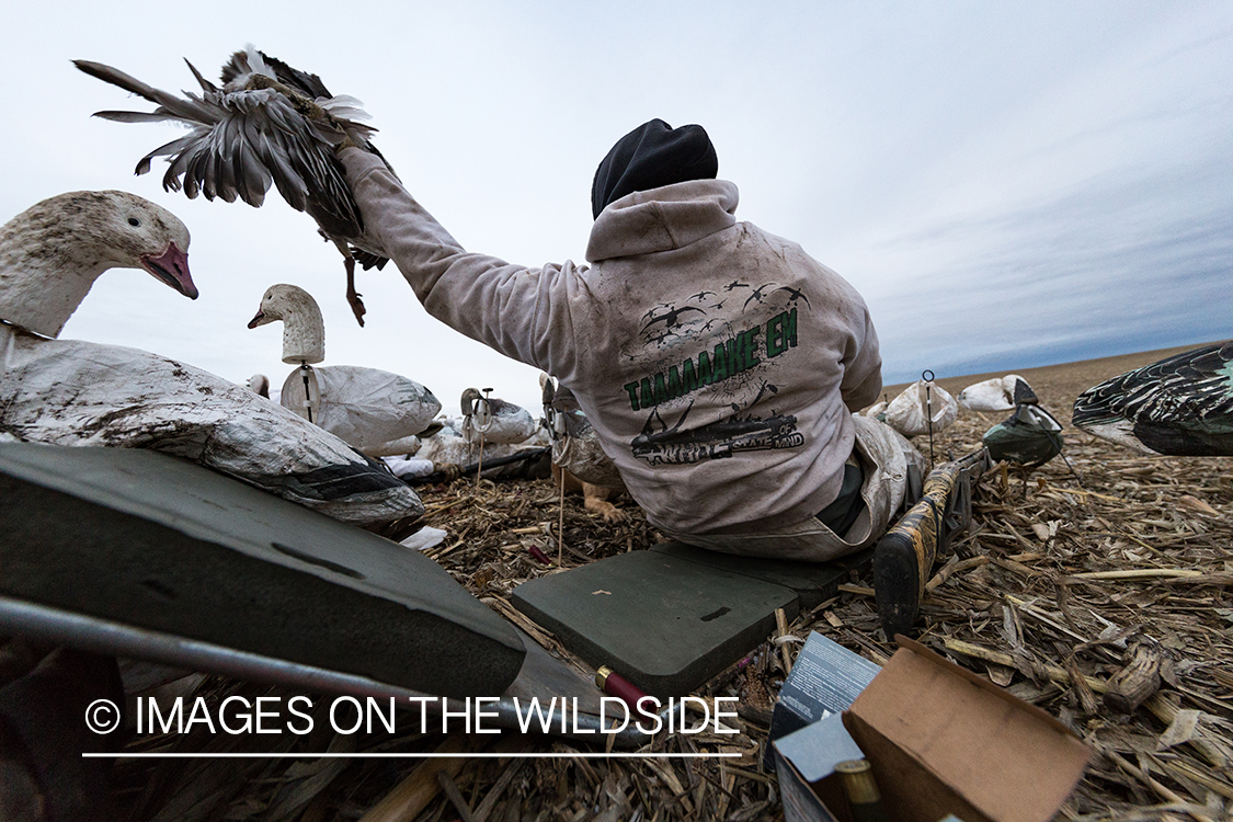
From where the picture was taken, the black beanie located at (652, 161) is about 835 millimetres away.
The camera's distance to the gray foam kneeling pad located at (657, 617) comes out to 786 millimetres.
